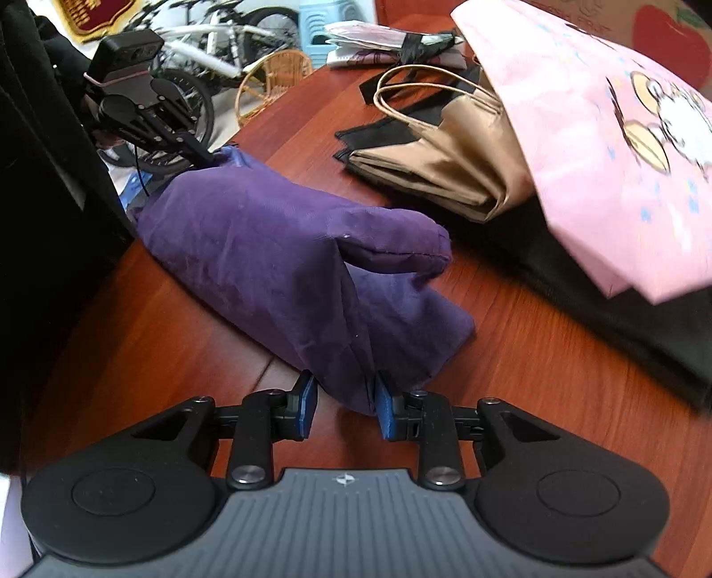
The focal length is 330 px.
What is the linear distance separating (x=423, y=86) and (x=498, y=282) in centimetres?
31.5

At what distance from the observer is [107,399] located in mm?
227

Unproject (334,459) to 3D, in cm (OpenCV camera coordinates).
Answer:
(-0.4, 9.9, 18.4)

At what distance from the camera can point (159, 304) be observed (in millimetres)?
262

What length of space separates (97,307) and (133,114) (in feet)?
0.636

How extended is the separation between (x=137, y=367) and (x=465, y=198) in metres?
0.286

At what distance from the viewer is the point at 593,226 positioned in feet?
0.507

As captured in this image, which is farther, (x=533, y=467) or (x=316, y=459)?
(x=316, y=459)

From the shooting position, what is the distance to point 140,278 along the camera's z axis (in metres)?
0.280

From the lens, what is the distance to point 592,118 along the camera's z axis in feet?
0.502

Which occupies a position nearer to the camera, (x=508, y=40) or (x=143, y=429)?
(x=143, y=429)

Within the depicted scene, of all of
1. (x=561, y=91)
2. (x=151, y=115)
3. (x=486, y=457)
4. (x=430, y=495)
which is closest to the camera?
(x=430, y=495)

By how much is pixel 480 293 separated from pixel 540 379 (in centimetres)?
7.5

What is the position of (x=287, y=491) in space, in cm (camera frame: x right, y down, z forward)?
(-0.9, 3.4, 5.0)

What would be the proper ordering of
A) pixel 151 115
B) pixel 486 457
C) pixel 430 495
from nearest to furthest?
1. pixel 430 495
2. pixel 486 457
3. pixel 151 115

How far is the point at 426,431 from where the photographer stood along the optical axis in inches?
2.90

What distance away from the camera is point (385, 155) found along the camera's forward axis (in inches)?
9.32

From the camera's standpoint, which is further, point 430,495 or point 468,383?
point 468,383

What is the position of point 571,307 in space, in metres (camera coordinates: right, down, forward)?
(0.162, 0.007, 0.192)

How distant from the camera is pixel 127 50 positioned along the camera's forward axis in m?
0.175

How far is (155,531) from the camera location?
0.114 ft

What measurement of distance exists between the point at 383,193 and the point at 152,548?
288 mm

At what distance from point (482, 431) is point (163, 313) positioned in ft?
0.863
